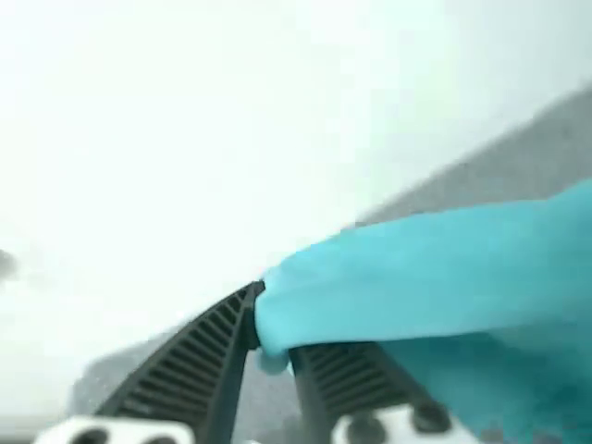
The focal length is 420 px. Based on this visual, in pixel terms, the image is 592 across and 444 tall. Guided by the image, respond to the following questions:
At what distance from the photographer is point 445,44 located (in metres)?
0.46

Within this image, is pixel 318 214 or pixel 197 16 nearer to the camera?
pixel 197 16

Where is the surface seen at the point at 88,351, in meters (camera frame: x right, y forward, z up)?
(-0.315, 0.641, -0.196)

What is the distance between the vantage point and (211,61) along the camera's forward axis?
1.436 ft

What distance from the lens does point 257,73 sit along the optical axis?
45.0cm

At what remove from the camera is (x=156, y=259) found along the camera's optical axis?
1.859 feet

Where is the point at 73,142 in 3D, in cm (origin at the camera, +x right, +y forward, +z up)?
(-24.5, 46.4, 8.9)

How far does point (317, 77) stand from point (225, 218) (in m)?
0.21

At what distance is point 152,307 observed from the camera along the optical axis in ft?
2.01

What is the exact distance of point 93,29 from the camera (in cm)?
40.6

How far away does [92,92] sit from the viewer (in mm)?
439

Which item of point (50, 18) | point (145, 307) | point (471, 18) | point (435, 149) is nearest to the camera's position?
point (50, 18)

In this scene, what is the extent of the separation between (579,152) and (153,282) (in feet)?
1.84

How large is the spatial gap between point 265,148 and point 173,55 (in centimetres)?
14.1

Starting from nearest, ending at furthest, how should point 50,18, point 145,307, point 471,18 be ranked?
point 50,18 → point 471,18 → point 145,307

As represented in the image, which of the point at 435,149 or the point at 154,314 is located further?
the point at 154,314

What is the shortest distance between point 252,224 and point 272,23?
247mm

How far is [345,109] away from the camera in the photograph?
48.6 cm

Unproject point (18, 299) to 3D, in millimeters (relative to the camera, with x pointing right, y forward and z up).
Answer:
(-371, 563, -102)

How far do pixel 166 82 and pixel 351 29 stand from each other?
0.20 m

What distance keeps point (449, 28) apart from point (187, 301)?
1.600ft

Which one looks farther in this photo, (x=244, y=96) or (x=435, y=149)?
(x=435, y=149)

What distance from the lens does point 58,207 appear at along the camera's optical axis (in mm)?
504
